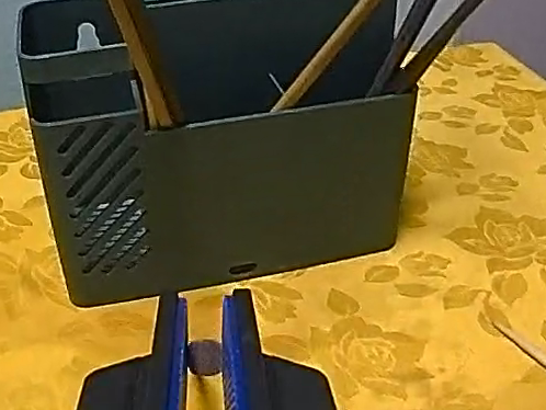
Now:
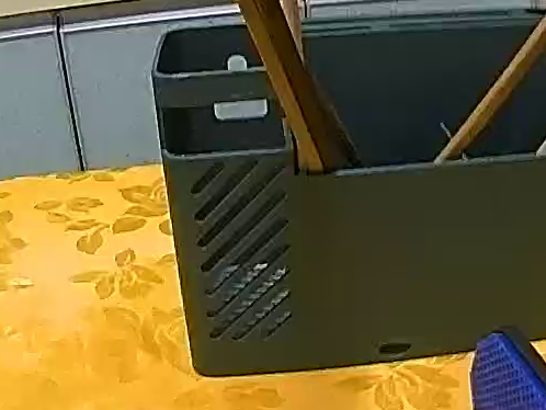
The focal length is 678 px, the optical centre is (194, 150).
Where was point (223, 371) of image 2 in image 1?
[97, 301]
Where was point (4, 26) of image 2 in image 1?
out of view
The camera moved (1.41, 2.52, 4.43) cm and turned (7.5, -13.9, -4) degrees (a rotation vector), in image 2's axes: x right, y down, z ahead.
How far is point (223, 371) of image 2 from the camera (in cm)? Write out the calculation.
Same point in image 1: (97, 301)
Lens distortion: too large to triangulate
Depth by eye ~ 33.5 cm
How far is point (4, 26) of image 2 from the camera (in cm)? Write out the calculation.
Same point in image 1: out of view, so can't triangulate
Depth by eye ~ 97.2 cm
